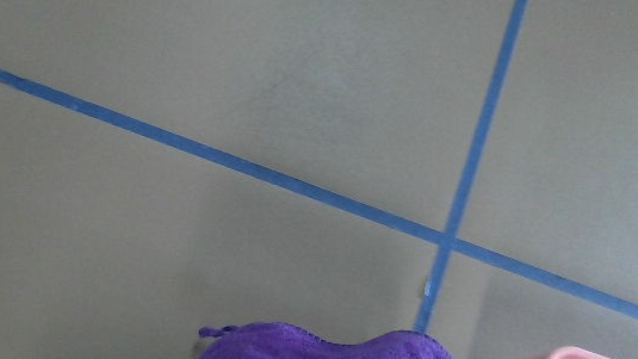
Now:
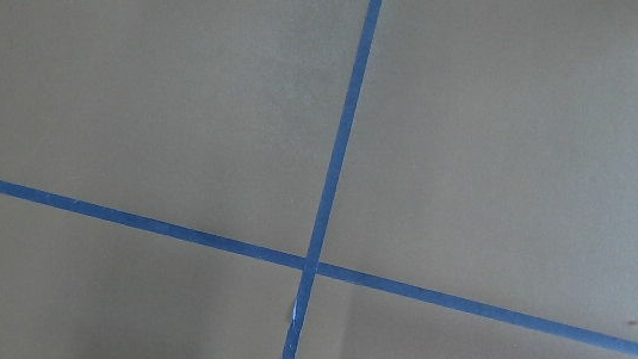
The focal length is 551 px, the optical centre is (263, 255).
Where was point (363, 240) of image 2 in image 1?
[501, 220]
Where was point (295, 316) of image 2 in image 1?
[427, 292]
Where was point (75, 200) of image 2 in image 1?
[205, 146]
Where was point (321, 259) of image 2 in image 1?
[458, 236]
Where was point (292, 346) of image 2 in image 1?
[424, 324]
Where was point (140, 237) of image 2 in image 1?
[270, 193]
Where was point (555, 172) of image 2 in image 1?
out of view
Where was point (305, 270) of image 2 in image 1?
[441, 245]
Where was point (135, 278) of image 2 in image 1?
[263, 235]
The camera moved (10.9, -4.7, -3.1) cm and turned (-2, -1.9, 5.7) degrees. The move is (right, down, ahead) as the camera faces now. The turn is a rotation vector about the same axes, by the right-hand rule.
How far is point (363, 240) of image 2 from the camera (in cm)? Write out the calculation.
Match in image 1: (501, 220)
Lens distortion: small
With the camera's turn undone = (501, 220) rotated by (2, 1.9, -5.7) degrees = (518, 175)
Parallax in x = 518 - 363 = 155 px
Pixels from centre = 518 - 263 = 255 px
Depth = (focal length * move right - pixels from centre * move ahead) / parallax = (551 * 10.9 - 255 * (-3.1)) / 155 = (6005.9 - (-790.5)) / 155 = 6796.4 / 155 = 43.8 cm
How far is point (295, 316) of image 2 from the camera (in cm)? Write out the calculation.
Match in image 1: (427, 292)
Lens distortion: small
With the camera's turn undone = (427, 292) rotated by (2, 1.9, -5.7) degrees = (449, 256)
Parallax in x = 449 - 295 = 154 px
Pixels from centre = 449 - 263 = 186 px
Depth = (focal length * move right - pixels from centre * move ahead) / parallax = (551 * 10.9 - 186 * (-3.1)) / 154 = (6005.9 - (-576.6)) / 154 = 6582.5 / 154 = 42.7 cm
